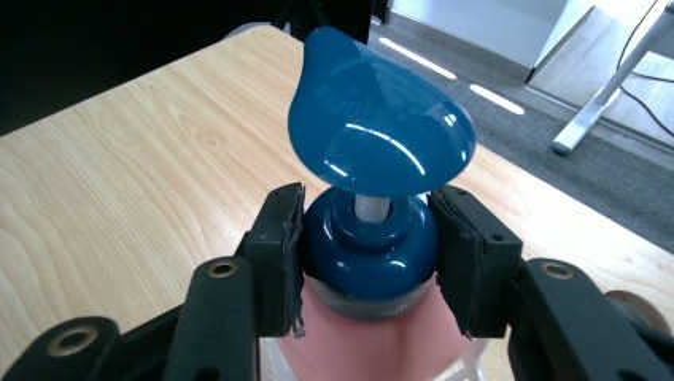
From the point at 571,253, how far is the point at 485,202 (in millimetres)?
81

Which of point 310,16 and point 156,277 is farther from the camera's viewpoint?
point 310,16

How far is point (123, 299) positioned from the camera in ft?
0.864

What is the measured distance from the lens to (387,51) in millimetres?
1578

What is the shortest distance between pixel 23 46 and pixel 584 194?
1.590 m

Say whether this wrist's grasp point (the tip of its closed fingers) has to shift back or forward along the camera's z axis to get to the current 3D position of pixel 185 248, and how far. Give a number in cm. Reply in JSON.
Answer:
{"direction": "forward", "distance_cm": 17.8}

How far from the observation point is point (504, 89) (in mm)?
1410

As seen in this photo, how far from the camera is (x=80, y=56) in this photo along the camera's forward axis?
904mm

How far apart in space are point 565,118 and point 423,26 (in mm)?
731

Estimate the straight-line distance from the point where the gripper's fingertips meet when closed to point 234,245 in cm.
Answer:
20.8

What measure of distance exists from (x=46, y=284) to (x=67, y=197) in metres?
0.088

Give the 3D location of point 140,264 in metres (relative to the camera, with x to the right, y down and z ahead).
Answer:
(-0.160, 0.061, 0.281)

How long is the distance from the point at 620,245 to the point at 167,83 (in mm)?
509

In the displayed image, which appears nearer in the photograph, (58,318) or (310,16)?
(58,318)

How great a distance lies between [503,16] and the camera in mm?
1354

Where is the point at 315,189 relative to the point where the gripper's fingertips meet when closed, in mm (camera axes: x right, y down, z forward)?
(-29, -7, 218)

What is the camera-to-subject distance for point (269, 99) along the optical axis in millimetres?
412

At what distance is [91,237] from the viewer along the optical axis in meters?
0.295

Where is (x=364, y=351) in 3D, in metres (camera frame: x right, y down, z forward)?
(0.007, 0.039, 0.084)

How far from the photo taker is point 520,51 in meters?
1.380

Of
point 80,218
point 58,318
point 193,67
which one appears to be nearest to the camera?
point 58,318

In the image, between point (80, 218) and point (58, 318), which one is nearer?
point (58, 318)

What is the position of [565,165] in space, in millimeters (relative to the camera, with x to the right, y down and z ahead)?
(778, -82, 1168)

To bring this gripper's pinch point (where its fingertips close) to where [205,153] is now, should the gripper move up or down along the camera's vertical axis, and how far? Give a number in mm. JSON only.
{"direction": "up", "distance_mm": 45}

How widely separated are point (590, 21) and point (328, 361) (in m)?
2.274

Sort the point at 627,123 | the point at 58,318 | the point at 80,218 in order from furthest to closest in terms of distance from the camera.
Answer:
the point at 627,123
the point at 80,218
the point at 58,318

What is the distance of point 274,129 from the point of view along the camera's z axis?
1.248ft
